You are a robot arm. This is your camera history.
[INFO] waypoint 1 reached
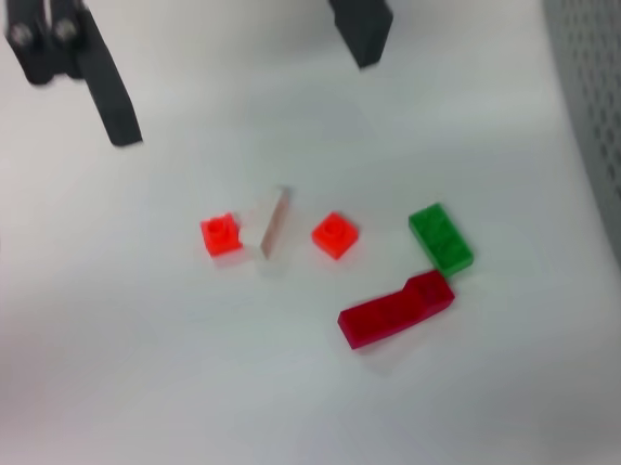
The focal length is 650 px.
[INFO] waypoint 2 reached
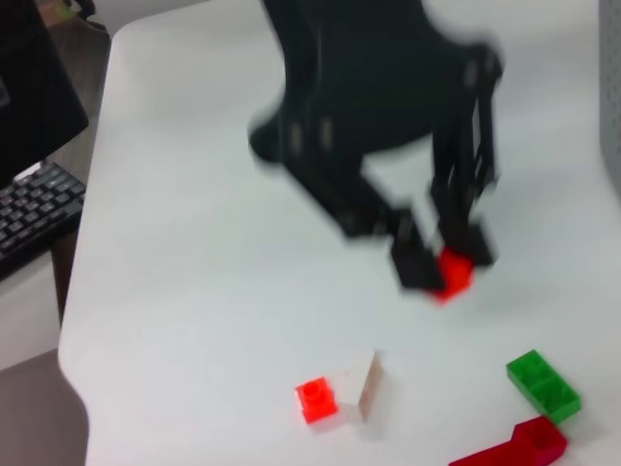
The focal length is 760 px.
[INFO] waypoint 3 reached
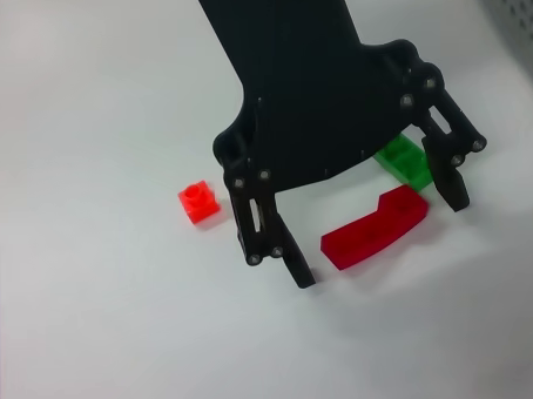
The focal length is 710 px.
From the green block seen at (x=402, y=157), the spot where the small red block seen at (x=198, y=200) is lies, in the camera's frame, 0.095 m to the left, 0.020 m down and 0.018 m forward.
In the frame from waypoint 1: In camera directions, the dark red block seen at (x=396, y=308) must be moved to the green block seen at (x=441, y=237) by 0.021 m to the right, 0.030 m up and 0.012 m forward.
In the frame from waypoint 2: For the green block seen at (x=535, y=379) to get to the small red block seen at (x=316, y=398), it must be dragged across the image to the left.
